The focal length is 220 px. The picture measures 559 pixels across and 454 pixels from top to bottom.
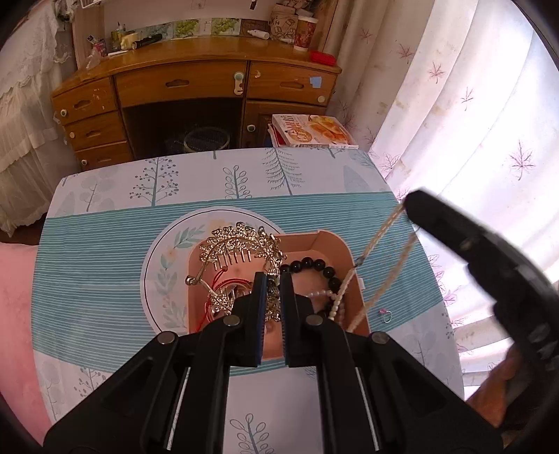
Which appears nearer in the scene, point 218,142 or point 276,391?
point 276,391

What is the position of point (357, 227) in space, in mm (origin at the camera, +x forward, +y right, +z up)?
(306, 125, -12)

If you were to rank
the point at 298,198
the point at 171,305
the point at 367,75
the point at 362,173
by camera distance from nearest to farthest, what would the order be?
the point at 171,305
the point at 298,198
the point at 362,173
the point at 367,75

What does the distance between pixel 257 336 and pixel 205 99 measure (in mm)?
814

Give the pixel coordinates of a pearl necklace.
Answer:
(378, 238)

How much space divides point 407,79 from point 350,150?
306 millimetres

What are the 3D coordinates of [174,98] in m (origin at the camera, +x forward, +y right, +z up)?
(0.621, -0.357, 0.432)

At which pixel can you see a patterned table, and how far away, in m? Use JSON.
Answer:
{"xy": [104, 265], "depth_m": 0.209}

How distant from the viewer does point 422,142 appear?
396 millimetres

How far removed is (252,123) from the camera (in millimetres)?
782

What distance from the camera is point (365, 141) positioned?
2.174ft

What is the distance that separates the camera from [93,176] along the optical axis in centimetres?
27.7

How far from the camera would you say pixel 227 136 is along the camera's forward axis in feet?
2.882

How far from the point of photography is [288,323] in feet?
0.254

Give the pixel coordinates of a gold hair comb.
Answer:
[241, 244]

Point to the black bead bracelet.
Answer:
[314, 263]

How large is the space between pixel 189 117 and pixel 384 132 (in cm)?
72.5

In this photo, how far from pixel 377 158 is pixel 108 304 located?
2.389ft

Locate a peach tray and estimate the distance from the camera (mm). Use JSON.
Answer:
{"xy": [335, 244], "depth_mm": 237}

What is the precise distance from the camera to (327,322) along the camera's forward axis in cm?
7.4

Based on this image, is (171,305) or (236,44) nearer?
(171,305)

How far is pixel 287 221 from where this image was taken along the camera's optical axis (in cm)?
29.2
